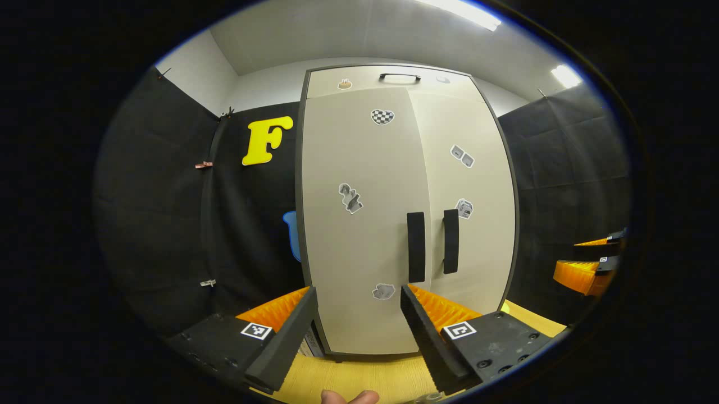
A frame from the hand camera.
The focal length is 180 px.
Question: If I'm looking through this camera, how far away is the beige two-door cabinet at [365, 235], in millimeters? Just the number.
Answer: 332

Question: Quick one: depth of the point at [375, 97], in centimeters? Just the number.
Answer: 35.8

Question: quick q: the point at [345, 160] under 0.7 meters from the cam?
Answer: Yes

